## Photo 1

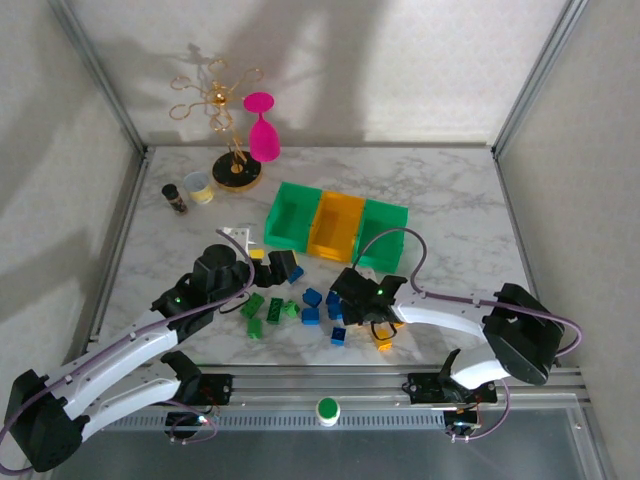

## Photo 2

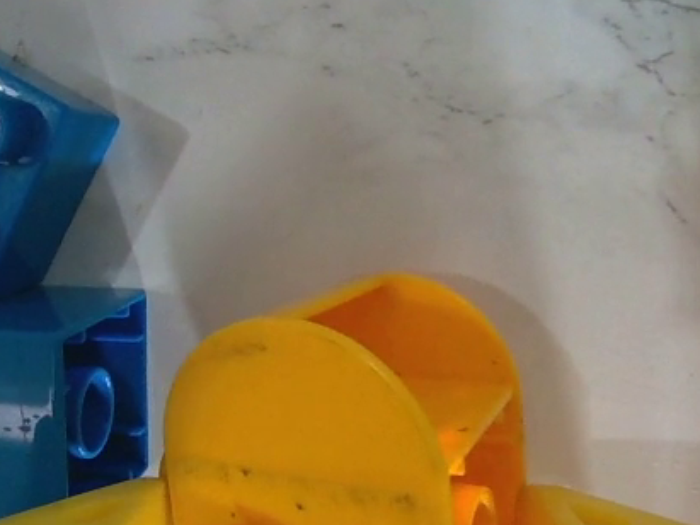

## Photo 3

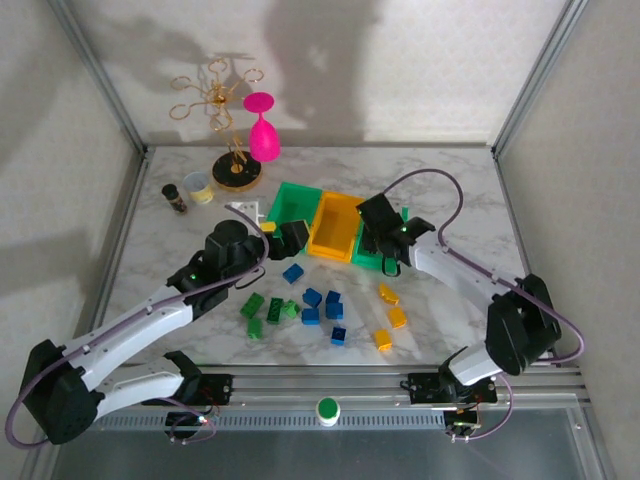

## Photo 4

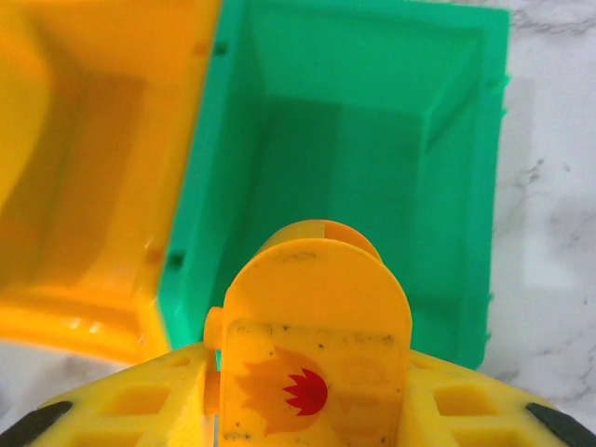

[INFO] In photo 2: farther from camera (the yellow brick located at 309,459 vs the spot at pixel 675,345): the spot at pixel 675,345
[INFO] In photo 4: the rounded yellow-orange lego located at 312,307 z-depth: 2.8 inches
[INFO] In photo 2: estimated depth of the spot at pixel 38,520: 3.0 inches
